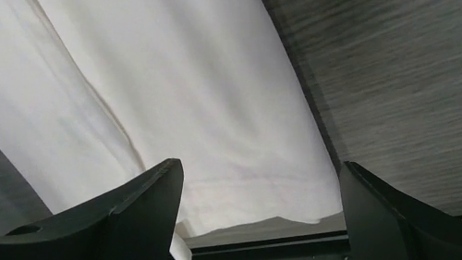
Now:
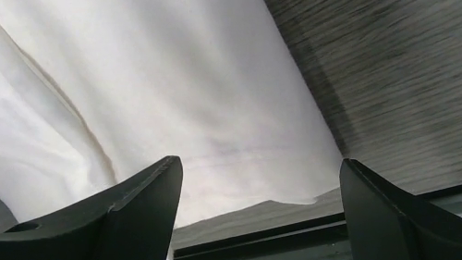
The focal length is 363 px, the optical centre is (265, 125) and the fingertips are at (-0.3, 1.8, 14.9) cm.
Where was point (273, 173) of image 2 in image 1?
[286, 197]
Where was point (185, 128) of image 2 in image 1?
[212, 155]
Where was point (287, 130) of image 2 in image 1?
[300, 163]
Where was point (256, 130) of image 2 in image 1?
[274, 161]
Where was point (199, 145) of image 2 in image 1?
[224, 168]
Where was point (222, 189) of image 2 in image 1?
[240, 205]
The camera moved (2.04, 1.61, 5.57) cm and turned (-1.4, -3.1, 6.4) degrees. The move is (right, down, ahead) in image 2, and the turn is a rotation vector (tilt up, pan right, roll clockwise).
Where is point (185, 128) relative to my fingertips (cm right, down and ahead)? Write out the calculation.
Match in image 1: (212, 155)
Lens distortion: small
Corrected for the turn = (212, 155) rotated by (1.4, 3.1, -6.4) degrees = (235, 151)
Disparity in x = 235 - 185 = 50 px
Pixels from centre = 235 - 265 = -30 px
Depth = (focal length × move right - pixels from centre × move ahead) / disparity = (363 × 2.04 - (-30) × 5.57) / 50 = (740.52 - (-167.1)) / 50 = 907.62 / 50 = 18.2 cm
Right of the camera = (x - centre x) × depth / focal length = (185 - 265) × 18.2 / 363 = -4.0 cm
Down from the camera = (y - centre y) × depth / focal length = (128 - 125) × 18.2 / 363 = 0.2 cm
From the fingertips = (right, down, depth) - fingertips = (-4.0, 0.2, 18.2) - (-0.3, 1.8, 14.9) = (-3.7, -1.6, 3.3) cm
Is that point where the fingertips would close? no
